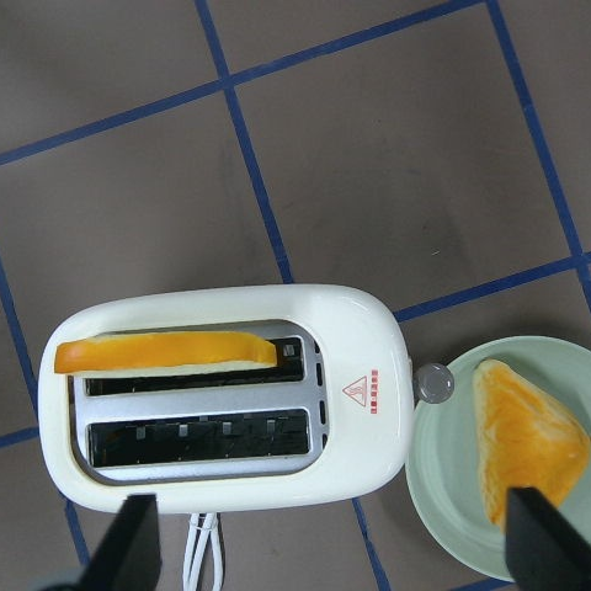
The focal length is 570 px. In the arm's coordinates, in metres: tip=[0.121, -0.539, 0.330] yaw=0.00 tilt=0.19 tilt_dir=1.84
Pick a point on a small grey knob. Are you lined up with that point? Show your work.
Small grey knob: pixel (435, 384)
Going straight down, the gripper lands at: (323, 416)
Gap right in the image ≈ 0.068 m
Gap up in the image ≈ 0.015 m
Image right, in the arm's axes = (cos(yaw), sin(yaw)) = (cos(0.00), sin(0.00)) = (1.000, 0.000)
Image up, in the arm's axes = (-sin(yaw), cos(yaw)) = (0.000, 1.000)
Move = gap right × image right + gap up × image up = 0.068 × (1.000, 0.000) + 0.015 × (0.000, 1.000) = (0.068, 0.015) m
Target = tip + move = (0.121, -0.539) + (0.068, 0.015) = (0.189, -0.524) m
Distance to move = √(0.068² + 0.015²) = 0.070 m
Lined up (within 0.02 m)? 0.070 ≥ 0.02, so no
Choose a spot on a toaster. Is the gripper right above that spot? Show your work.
Toaster: pixel (309, 430)
Going straight down, the gripper lands at: (323, 416)
Gap right in the image ≈ -0.008 m
Gap up in the image ≈ -0.009 m
Image right, in the arm's axes = (cos(yaw), sin(yaw)) = (cos(0.00), sin(0.00)) = (1.000, 0.000)
Image up, in the arm's axes = (-sin(yaw), cos(yaw)) = (0.000, 1.000)
Move = gap right × image right + gap up × image up = -0.008 × (1.000, 0.000) + (-0.009) × (0.000, 1.000) = (-0.008, -0.009) m
Target = tip + move = (0.121, -0.539) + (-0.008, -0.009) = (0.113, -0.548) m
Distance to move = √((-0.008)² + (-0.009)²) = 0.012 m
Lined up (within 0.02 m)? 0.012 < 0.02, so yes
